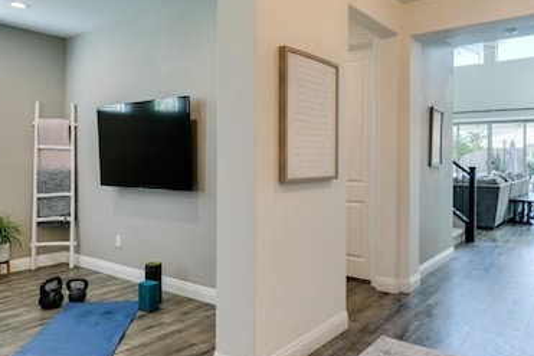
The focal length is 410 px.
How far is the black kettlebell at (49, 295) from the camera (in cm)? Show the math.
Edge pixels: (51, 277), (51, 310)
Real span ≈ 28.9 cm
Apparent span = 310 - 277 = 33 px
Distance = focal length * real span / apparent span = 410 * 28.9 / 33 = 359.1 cm
